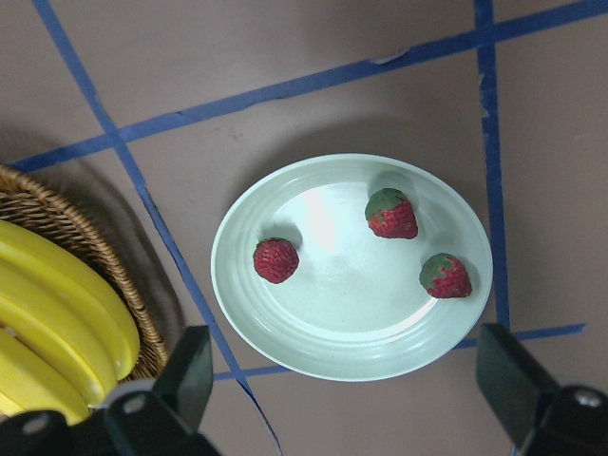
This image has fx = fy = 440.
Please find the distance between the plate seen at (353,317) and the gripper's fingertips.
approximately 19.9 cm
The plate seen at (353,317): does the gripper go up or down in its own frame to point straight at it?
down
